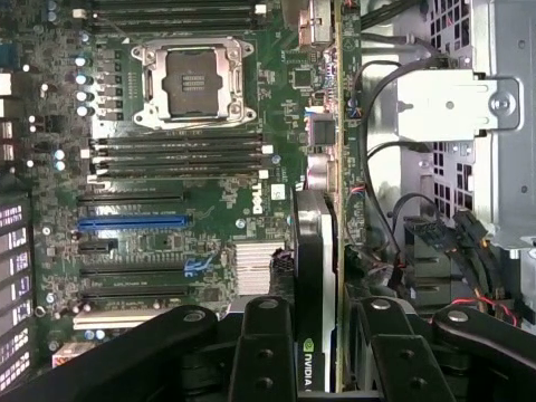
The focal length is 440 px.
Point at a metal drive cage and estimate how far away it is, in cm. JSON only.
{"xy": [527, 113], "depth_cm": 30.1}
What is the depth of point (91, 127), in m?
0.371
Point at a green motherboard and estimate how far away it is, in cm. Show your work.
Location: (199, 156)
Edge pixels: (24, 172), (356, 159)
Apparent span = sqrt((356 - 24)^2 + (172 - 159)^2) = 332 px
Physical span ≈ 28.2 cm
Depth = focal length * physical span / apparent span = 440 * 28.2 / 332 = 37.4 cm
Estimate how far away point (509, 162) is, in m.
0.302
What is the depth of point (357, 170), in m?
0.379
